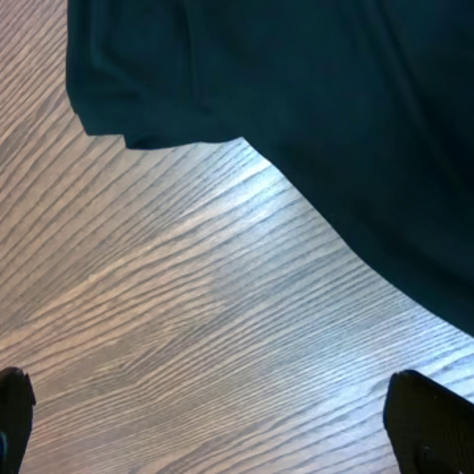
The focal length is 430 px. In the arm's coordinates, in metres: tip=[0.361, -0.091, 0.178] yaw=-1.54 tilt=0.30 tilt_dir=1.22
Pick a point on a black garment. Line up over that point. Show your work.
Black garment: pixel (436, 111)
Where the gripper would land: (292, 200)
Error right in the image ≈ 0.072 m
Error up in the image ≈ 0.055 m
Image right, in the arm's axes = (cos(yaw), sin(yaw)) = (cos(-1.54), sin(-1.54)) = (0.031, -1.000)
Image up, in the arm's axes = (-sin(yaw), cos(yaw)) = (1.000, 0.031)
Move = error right × image right + error up × image up = 0.072 × (0.031, -1.000) + 0.055 × (1.000, 0.031) = (0.057, -0.070) m
Target = tip + move = (0.361, -0.091) + (0.057, -0.070) = (0.418, -0.161) m
Distance to move = √(0.057² + (-0.070)²) = 0.090 m
Lined up before moving (within 0.02 m)? 0.090 ≥ 0.02, so no
